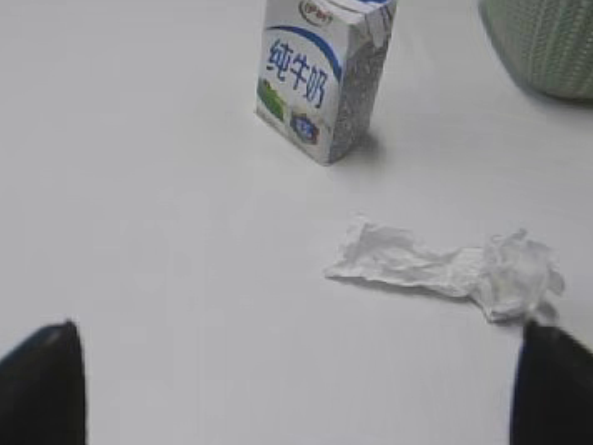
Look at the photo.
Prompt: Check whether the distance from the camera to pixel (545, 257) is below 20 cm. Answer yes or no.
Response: no

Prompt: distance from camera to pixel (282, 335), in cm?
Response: 38.1 cm

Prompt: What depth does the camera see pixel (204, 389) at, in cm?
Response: 36.0 cm

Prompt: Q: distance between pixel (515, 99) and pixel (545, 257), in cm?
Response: 16.6 cm

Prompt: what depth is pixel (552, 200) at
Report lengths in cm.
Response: 45.5 cm

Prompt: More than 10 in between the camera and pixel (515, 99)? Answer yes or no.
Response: yes

